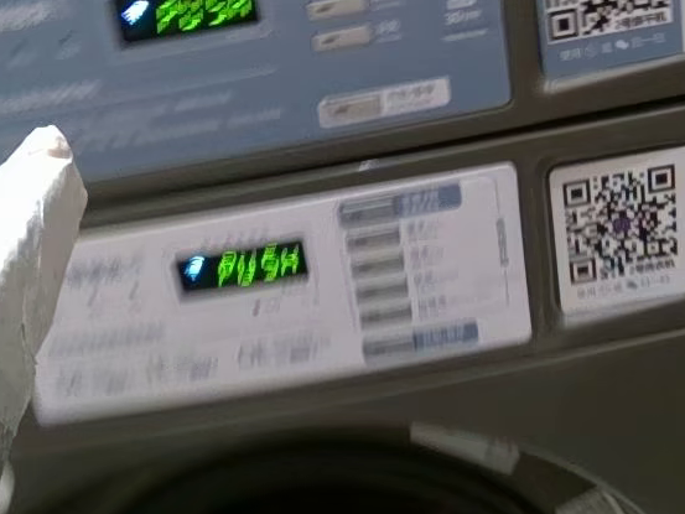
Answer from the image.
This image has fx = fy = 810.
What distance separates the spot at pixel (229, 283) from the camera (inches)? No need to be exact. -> Estimated at 16 in.
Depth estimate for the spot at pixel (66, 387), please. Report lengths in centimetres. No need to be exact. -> Maybe 42 cm.
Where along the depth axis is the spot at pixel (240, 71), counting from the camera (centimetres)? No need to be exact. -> The depth is 36 cm.
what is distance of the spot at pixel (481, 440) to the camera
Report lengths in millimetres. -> Looks like 467 mm.
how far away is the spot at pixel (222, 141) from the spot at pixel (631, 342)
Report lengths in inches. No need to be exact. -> ~10 in
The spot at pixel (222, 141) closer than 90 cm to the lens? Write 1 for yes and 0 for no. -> 1
